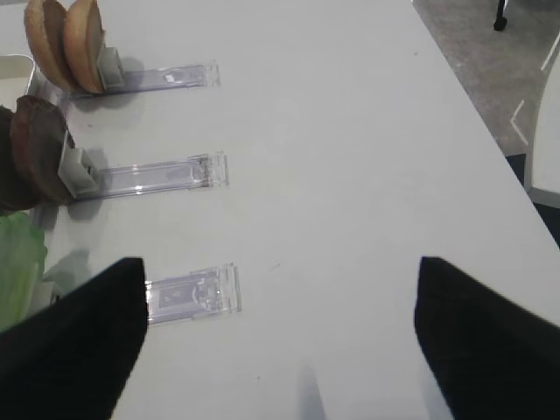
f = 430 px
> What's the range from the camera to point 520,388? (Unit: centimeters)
7.5
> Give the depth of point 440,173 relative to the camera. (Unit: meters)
0.401
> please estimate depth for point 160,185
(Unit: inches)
15.0
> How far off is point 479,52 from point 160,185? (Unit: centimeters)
162.5
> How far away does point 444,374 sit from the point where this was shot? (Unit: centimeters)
10.6
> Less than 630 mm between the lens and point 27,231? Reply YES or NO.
YES.
